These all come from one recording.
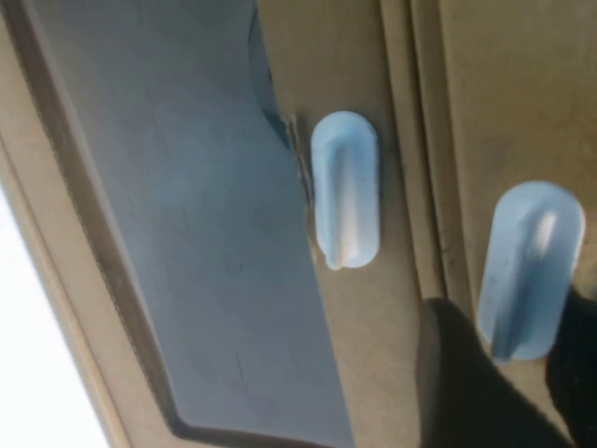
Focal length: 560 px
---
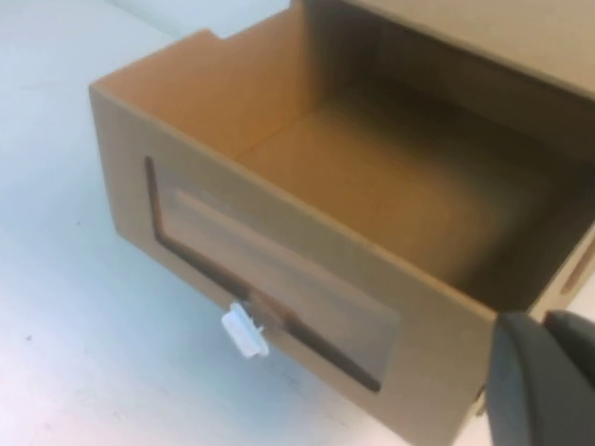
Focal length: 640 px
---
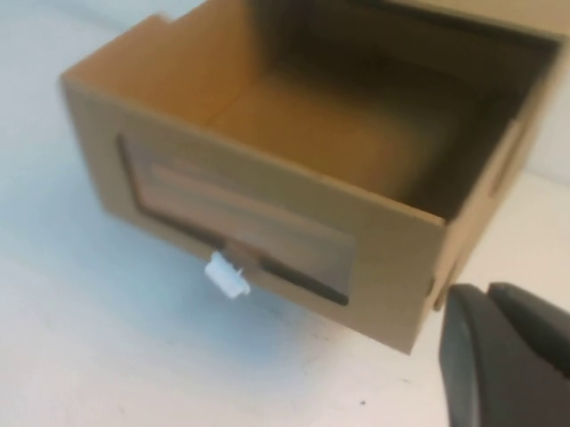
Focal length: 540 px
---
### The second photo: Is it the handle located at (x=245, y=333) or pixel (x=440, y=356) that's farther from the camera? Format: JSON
{"estimate": "handle located at (x=245, y=333)"}

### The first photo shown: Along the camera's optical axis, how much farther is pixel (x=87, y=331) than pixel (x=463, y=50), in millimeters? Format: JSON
{"estimate_mm": 91}

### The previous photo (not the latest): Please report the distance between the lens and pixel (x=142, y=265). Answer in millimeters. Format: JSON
{"estimate_mm": 617}

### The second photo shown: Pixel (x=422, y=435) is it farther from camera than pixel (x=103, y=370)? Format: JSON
{"estimate": false}

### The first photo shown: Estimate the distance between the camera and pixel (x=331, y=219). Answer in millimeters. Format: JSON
{"estimate_mm": 125}

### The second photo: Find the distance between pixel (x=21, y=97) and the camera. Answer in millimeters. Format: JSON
{"estimate_mm": 840}

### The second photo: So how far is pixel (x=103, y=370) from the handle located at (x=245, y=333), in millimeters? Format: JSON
{"estimate_mm": 175}

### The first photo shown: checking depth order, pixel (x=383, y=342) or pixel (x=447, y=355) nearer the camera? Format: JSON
{"estimate": "pixel (x=447, y=355)"}

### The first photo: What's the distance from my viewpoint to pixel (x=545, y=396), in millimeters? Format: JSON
{"estimate_mm": 120}

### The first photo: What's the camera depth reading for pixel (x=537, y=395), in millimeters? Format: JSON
{"estimate_mm": 121}

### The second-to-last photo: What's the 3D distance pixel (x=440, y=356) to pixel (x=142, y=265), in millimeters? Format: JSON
{"estimate_mm": 377}

